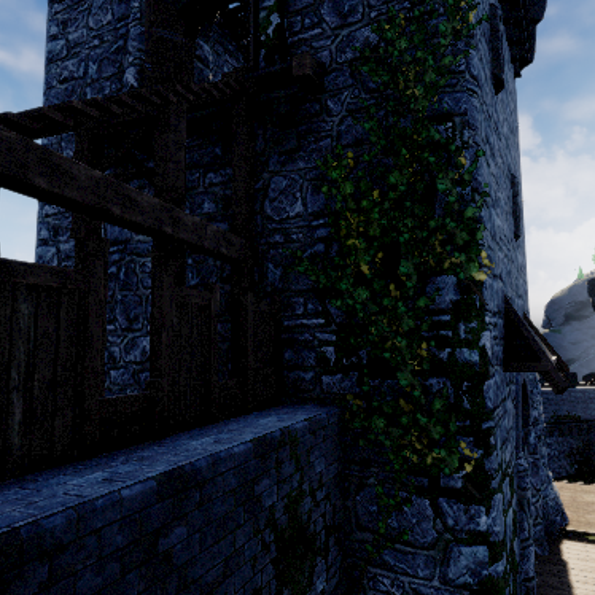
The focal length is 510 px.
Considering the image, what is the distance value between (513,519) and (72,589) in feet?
25.6

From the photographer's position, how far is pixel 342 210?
7.90 meters

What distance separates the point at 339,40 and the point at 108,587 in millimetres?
8216

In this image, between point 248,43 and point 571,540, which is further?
point 571,540

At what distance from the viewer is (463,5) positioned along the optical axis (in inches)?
300

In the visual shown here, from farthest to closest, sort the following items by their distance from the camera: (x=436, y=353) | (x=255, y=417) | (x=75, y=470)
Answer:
(x=436, y=353) > (x=255, y=417) > (x=75, y=470)

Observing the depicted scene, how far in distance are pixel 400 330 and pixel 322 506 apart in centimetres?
268

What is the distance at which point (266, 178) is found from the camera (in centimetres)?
888

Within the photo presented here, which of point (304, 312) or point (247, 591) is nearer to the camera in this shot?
point (247, 591)

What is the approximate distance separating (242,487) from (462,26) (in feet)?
23.2

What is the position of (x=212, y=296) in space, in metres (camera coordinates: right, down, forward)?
(-1.05, -0.02, 6.29)

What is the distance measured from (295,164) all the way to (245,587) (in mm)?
6272

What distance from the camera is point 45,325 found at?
4.06 m

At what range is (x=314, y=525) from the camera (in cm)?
659

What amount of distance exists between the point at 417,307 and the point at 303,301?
6.22 ft

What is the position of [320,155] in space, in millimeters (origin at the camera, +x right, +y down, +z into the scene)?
(380, -2377, 8408)

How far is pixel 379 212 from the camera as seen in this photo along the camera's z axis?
7668mm

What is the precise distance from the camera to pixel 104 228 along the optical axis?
35.1 ft

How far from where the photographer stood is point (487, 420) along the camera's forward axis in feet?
23.5

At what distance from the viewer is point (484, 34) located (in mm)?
9004

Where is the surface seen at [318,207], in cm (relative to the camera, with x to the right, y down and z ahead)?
(35, -149, 835)

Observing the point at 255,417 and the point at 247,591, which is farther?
the point at 255,417

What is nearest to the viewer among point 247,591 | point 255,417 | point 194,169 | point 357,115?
point 247,591
